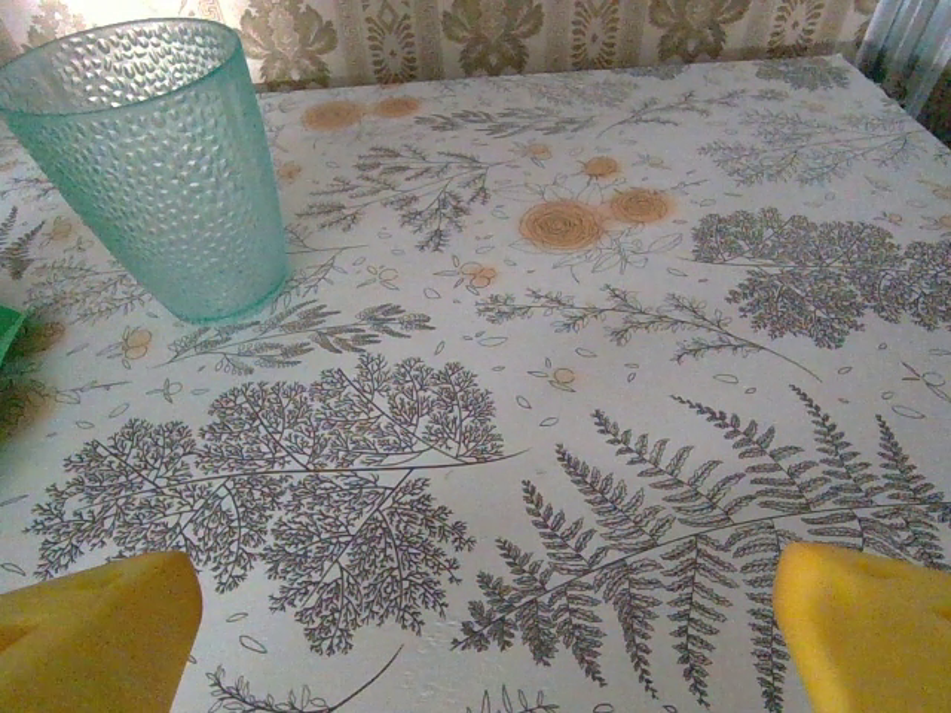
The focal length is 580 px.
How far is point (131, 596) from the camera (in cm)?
7.7
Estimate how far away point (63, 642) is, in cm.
6.5
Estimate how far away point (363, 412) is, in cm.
21.1
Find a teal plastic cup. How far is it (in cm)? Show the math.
Position in the image: (156, 164)
Edges: (63, 196), (267, 149)
Size in pixels = sqrt((267 - 63)**2 + (196 - 149)**2) = 209 px
Physical size ~ 6.7 cm
Distance from the camera = focal length * physical size / size in pixels = 580 * 6.7 / 209 = 18.6 cm
